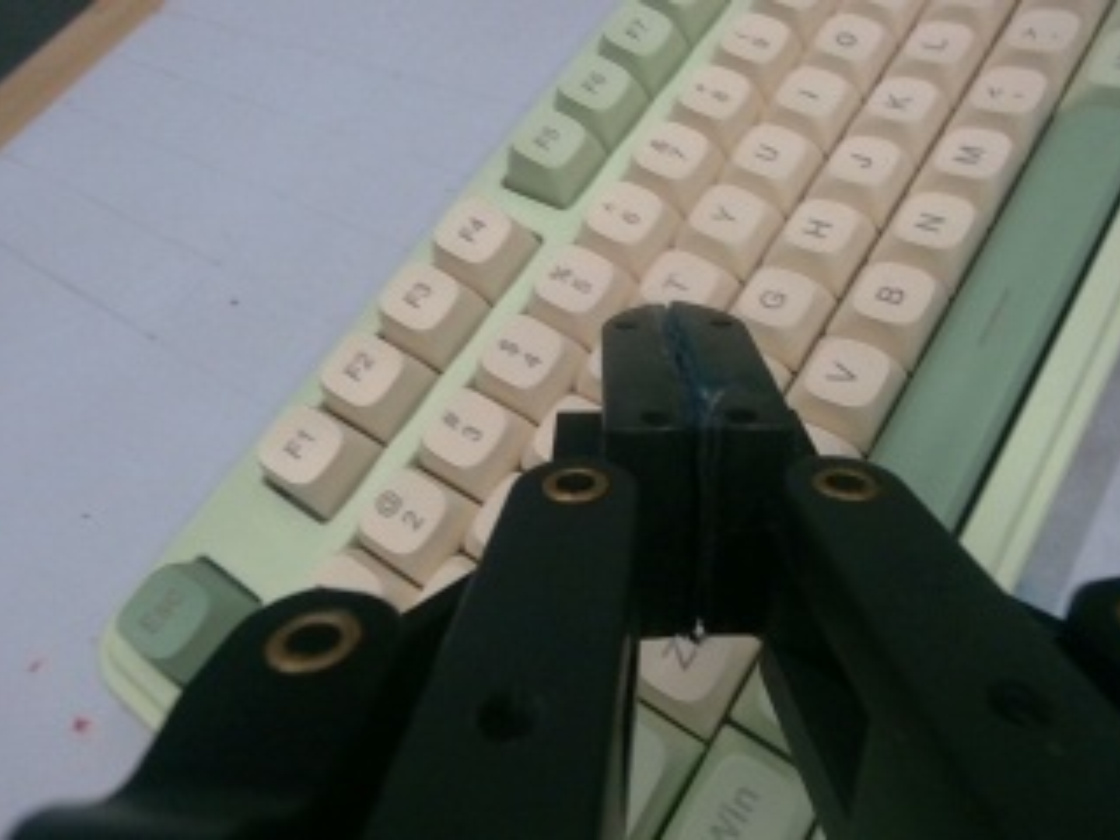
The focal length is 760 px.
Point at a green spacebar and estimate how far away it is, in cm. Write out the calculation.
Position in the image: (964, 393)
Opposite edges: (966, 282), (1051, 324)
Span in pixels = √((1051 - 966)² + (324 - 282)²) = 95 px
Physical span ≈ 1.6 cm
Distance from the camera = focal length · physical span / span in pixels = 760 · 1.6 / 95 = 12.8 cm
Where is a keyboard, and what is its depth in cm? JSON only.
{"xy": [887, 173], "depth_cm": 15.4}
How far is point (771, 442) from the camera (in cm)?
8.7
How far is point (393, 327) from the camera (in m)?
0.16
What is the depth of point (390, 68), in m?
0.27
